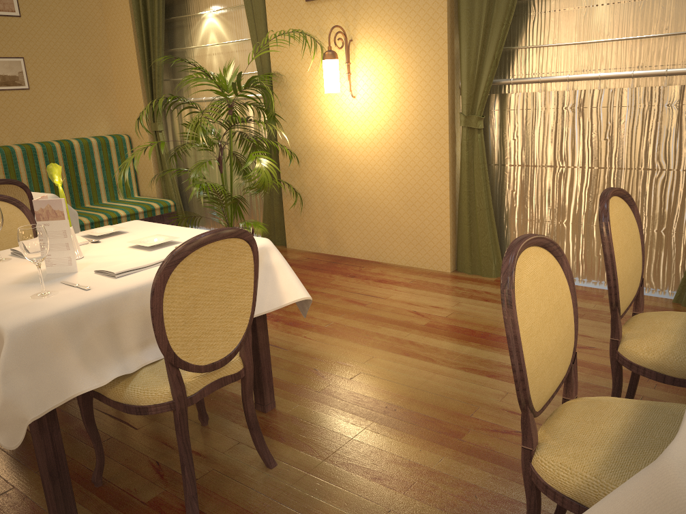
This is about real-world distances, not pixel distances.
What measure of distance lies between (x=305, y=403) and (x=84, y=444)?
3.03 feet

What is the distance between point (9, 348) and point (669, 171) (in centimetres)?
349

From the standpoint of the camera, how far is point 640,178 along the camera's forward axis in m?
3.66

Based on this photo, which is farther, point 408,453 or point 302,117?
point 302,117

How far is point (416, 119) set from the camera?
4.30m

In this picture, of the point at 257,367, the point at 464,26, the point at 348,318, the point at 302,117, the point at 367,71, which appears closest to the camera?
the point at 257,367

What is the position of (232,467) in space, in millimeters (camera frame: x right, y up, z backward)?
(-416, -791, -2269)

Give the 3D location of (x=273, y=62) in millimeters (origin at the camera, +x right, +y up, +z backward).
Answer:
(-572, 1612, -5001)

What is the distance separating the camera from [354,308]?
12.6ft

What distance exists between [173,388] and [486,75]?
2.97 meters

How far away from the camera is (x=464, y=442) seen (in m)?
2.34

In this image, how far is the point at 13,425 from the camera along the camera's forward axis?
1.67m

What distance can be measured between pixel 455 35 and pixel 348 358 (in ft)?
7.74

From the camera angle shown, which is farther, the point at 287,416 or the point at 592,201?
the point at 592,201

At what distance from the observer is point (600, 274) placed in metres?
3.94

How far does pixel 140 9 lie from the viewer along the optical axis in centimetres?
590

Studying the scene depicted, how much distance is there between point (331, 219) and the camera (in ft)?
16.5

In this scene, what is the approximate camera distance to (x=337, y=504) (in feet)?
6.66

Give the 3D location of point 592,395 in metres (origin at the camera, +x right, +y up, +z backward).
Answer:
(1.08, -0.60, -2.62)

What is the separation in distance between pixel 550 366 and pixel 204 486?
4.33 ft

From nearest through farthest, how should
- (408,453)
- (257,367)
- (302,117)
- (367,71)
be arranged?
(408,453), (257,367), (367,71), (302,117)

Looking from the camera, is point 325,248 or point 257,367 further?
point 325,248

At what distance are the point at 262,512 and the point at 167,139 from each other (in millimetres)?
5156
